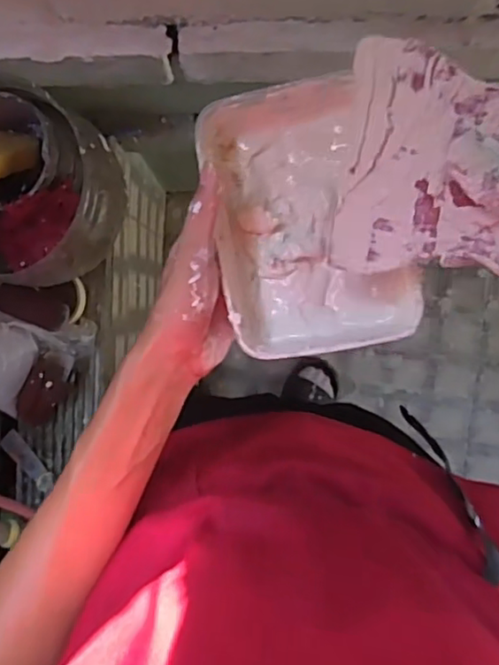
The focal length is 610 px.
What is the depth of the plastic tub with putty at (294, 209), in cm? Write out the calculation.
Endpoints: (283, 84), (341, 351)
Actual size ≈ 17.9 cm
Apparent size = sqrt((341 - 283)^2 + (351 - 84)^2) = 273 px
Depth = focal length * actual size / apparent size = 610 * 17.9 / 273 = 40.0 cm
